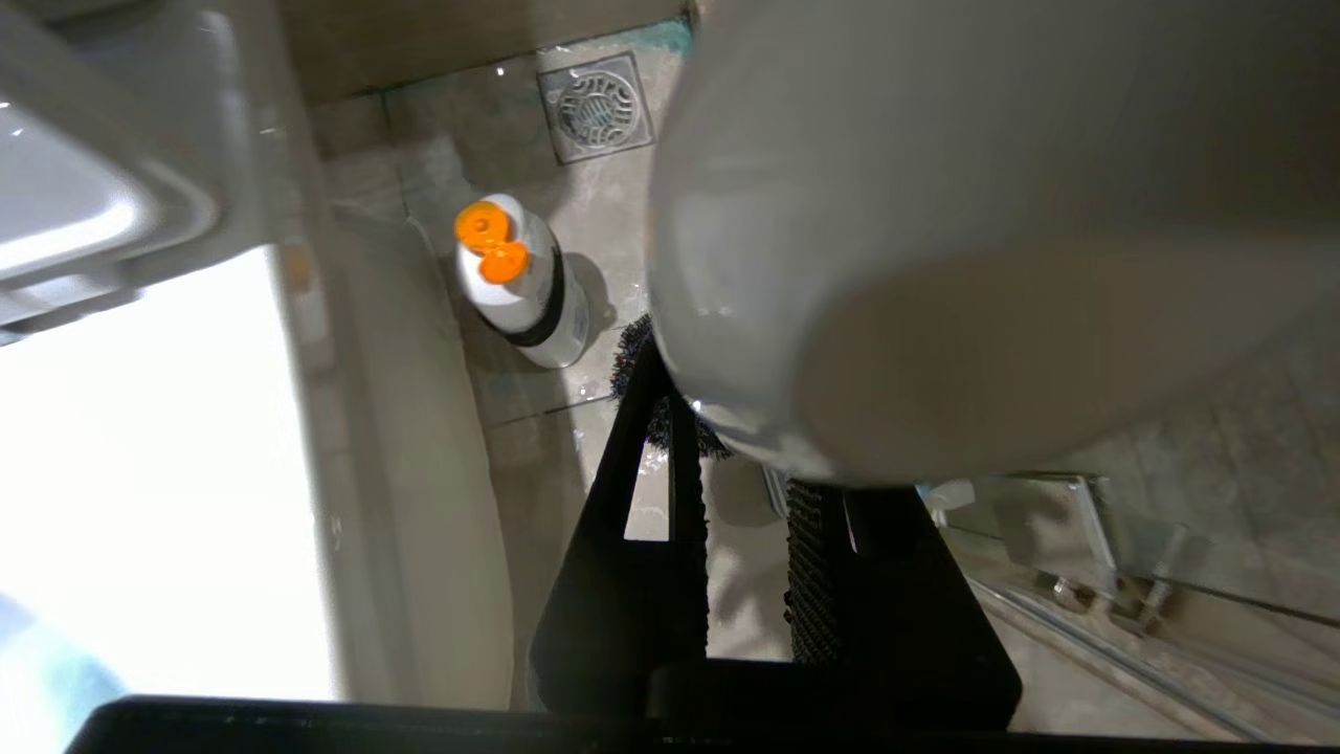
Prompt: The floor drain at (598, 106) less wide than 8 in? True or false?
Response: true

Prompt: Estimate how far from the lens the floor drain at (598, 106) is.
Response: 671 mm

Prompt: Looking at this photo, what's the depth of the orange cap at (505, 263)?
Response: 375 mm

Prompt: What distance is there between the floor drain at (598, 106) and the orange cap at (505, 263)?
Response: 362 mm

